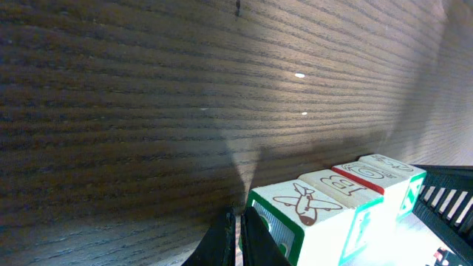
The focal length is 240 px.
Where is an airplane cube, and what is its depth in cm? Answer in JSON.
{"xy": [306, 219], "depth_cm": 8.3}
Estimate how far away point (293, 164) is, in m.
0.11
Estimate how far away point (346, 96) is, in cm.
12.4
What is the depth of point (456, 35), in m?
0.20
